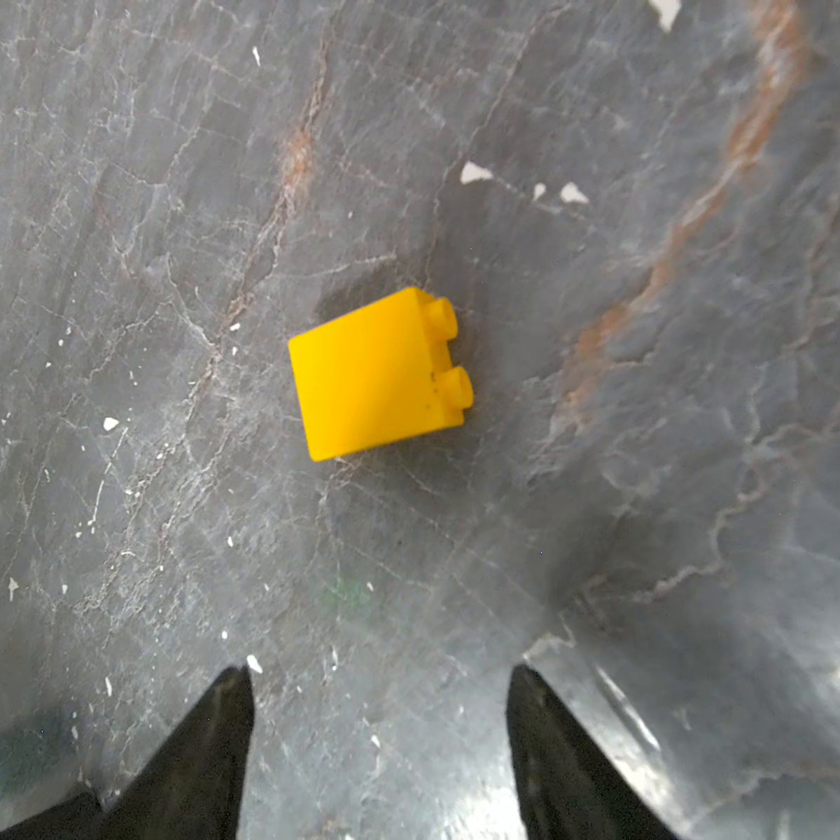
In the gripper's frame, what's the up/down move from the current aim to the tipped yellow brick?
(a) down by 0.046 metres
(b) up by 0.046 metres
b

Looking at the image, how far left or right of the fingertips is the tipped yellow brick?
Left by 0.003 metres.

Going 0.02 metres along the direction the fingers point: short of the tipped yellow brick still?
(a) No
(b) Yes
b

